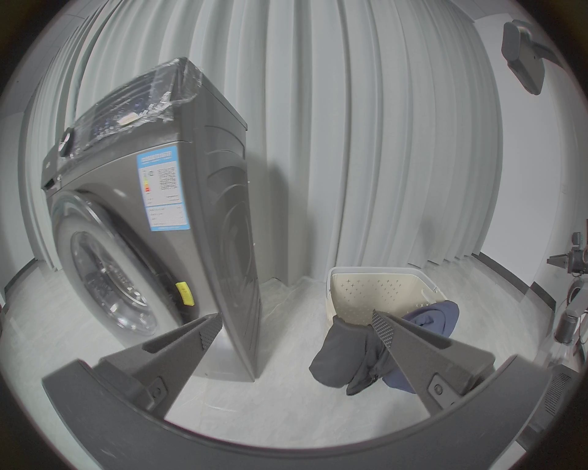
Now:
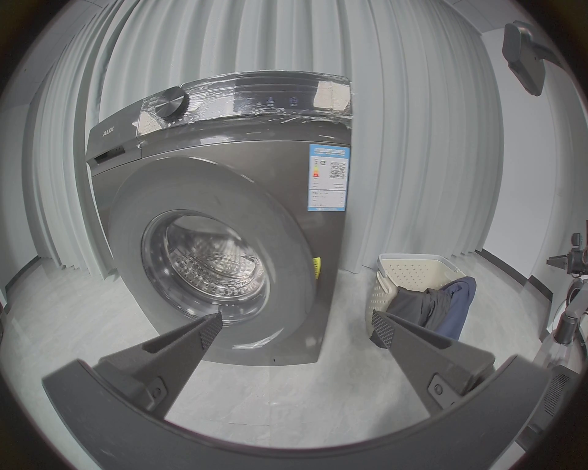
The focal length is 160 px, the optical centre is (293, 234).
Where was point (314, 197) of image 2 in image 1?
[153, 215]
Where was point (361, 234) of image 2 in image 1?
[328, 239]
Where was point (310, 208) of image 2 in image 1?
[152, 229]
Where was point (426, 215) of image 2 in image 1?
[409, 216]
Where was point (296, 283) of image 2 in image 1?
[159, 308]
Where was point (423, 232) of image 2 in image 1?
[406, 235]
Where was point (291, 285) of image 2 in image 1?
[157, 310]
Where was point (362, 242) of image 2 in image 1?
[329, 249]
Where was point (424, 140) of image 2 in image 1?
[402, 128]
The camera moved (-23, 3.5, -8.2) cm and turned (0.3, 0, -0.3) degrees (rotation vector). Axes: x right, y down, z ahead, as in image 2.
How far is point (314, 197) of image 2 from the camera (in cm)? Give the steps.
Match in image 1: (153, 215)
Lens distortion: too large to triangulate
Depth by eye ~ 26.0 cm
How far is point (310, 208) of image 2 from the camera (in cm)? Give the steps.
Match in image 1: (152, 229)
Lens distortion: too large to triangulate
Depth by eye ~ 26.7 cm
